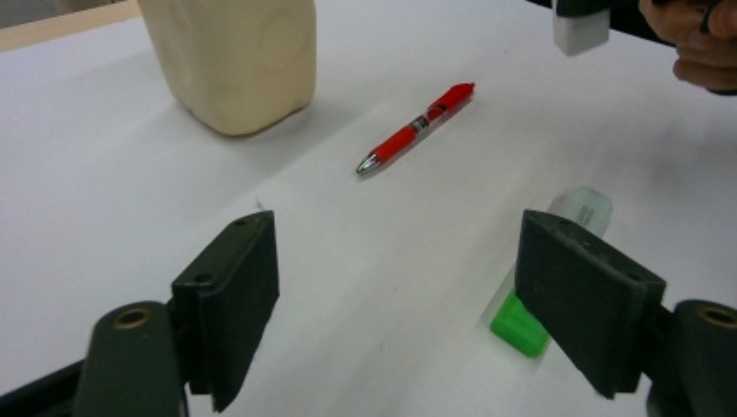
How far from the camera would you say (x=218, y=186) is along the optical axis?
0.735ft

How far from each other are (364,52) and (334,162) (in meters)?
0.157

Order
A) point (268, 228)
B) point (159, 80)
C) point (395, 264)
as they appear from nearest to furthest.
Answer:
point (268, 228), point (395, 264), point (159, 80)

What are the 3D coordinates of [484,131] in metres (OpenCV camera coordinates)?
(0.088, -0.059, 0.286)

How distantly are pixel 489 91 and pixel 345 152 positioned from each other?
0.155 metres

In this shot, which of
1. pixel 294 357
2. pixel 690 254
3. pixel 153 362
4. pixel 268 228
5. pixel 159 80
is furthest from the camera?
pixel 159 80

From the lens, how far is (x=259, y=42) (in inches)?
8.26

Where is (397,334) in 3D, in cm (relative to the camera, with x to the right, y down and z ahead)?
(1.3, 5.8, 17.4)

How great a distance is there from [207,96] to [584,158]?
26.2 centimetres

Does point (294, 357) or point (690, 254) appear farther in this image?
point (690, 254)

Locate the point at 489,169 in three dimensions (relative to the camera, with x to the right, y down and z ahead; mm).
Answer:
(82, -27, 257)

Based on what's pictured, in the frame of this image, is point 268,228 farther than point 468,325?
No

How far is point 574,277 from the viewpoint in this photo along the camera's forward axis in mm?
80

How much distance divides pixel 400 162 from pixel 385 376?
140 millimetres

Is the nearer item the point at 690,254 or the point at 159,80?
the point at 690,254

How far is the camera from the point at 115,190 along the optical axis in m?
0.215

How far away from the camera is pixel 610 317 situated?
0.071m

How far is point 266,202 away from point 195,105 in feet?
0.279

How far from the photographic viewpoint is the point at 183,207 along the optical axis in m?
0.211

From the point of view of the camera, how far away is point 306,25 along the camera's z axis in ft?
0.758

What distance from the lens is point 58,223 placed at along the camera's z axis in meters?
0.196

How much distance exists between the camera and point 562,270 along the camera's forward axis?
0.083 meters

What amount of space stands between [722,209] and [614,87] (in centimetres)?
15.3
